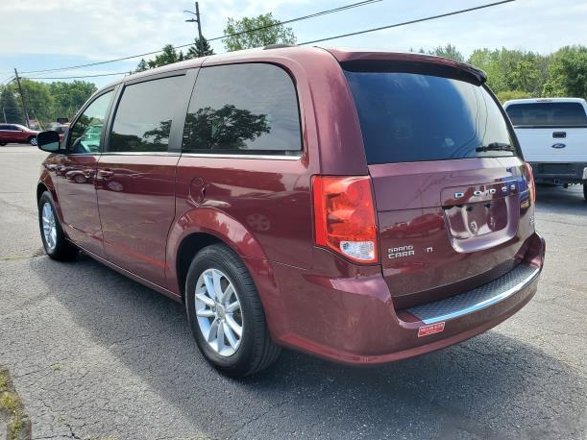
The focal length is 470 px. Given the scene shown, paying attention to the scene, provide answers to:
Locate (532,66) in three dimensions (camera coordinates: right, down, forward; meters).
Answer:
(33.66, -21.56, 67.05)

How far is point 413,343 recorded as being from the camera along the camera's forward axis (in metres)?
2.10

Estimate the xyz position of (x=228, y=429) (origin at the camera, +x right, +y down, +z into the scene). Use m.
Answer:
(-0.31, 1.00, 2.26)

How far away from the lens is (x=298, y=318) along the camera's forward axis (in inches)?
87.5

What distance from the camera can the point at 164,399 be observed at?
2.51 metres

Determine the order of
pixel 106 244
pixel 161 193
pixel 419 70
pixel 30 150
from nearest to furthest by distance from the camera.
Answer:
pixel 419 70
pixel 161 193
pixel 106 244
pixel 30 150

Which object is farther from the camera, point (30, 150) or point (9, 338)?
point (30, 150)

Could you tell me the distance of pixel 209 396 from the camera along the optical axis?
100 inches

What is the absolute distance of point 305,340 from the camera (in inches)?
87.6

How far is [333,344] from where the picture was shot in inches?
83.0

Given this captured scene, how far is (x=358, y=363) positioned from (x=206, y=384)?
102 cm

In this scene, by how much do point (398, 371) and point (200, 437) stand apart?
1215 mm

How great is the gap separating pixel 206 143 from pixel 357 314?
4.56ft

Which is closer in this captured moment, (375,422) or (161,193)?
(375,422)

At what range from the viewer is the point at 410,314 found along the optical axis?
6.99ft

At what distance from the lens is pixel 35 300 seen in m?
3.92

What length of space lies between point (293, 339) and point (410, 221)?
0.79m

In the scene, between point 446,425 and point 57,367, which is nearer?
point 446,425

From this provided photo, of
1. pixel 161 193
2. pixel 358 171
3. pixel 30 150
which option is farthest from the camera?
pixel 30 150

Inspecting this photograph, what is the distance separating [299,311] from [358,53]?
4.20 ft

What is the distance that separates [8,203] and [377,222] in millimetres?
8984

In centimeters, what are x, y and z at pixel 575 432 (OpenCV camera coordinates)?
(133, 100, 223)

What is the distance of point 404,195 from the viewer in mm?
2107
